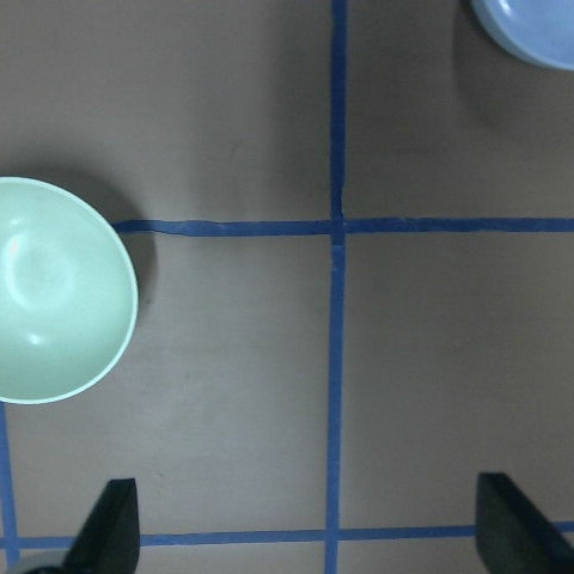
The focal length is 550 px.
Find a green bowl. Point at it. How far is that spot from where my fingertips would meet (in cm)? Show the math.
Where the fingertips would meet: pixel (303, 488), depth ≈ 16.0 cm
Green bowl: pixel (19, 286), depth ≈ 37.2 cm
Forward = object depth − fingertip depth = 37.2 − 16.0 = 21.2 cm
Right of the fingertips ≈ -17.4 cm
Down from the fingertips ≈ -5.9 cm
Straight-line distance = √(forward² + right² + down²) = √(21.2² + (-17.4)² + (-5.9)²) = 28.1 cm
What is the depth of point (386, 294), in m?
0.397
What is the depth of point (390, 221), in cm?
38.7
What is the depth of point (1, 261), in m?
0.366
